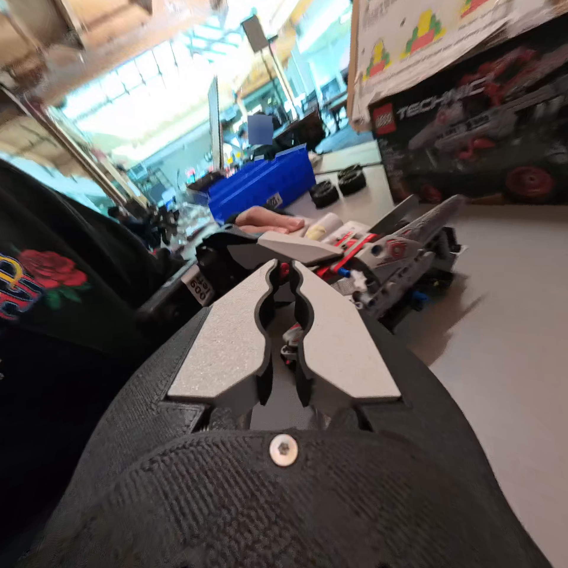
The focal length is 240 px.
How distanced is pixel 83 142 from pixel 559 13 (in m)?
6.36

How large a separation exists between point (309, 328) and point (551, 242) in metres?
0.24

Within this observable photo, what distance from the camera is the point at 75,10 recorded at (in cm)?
334.2

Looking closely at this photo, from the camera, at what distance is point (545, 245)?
0.20 meters

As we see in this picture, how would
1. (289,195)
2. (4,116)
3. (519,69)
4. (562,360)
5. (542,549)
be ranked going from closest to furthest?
(542,549), (562,360), (519,69), (289,195), (4,116)

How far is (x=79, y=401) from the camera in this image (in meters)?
0.23

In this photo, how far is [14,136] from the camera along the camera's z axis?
402.2 centimetres

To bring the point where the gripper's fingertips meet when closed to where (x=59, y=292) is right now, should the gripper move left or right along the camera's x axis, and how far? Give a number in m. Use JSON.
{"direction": "left", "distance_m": 0.234}

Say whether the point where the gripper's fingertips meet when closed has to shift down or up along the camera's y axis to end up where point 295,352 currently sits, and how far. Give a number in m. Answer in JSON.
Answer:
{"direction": "down", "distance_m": 0.065}

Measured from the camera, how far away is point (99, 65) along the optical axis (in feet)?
12.70

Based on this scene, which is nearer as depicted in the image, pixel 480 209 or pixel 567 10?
pixel 567 10

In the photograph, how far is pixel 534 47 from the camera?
0.567ft

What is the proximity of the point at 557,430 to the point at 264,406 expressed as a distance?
0.608ft

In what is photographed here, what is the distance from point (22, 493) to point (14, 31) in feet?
18.23

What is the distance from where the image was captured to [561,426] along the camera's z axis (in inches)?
4.72

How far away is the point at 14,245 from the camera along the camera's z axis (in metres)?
0.23

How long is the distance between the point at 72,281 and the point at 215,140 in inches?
57.26

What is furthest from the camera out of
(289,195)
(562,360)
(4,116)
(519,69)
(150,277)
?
(4,116)

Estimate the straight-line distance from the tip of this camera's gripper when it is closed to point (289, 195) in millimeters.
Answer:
547

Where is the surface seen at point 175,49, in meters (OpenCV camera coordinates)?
(-2.043, -4.436, 4.504)

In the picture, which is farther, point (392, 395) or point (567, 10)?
point (567, 10)

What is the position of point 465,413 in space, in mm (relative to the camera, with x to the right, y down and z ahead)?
(108, 77, 142)

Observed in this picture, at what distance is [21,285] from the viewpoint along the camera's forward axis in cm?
22.5

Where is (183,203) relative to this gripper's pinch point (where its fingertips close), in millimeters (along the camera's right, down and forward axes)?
(-423, -327, 854)

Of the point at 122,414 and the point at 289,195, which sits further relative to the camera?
the point at 289,195

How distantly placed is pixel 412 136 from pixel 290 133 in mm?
3689

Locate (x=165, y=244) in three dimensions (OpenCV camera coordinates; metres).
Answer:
(-0.596, -0.199, 1.198)
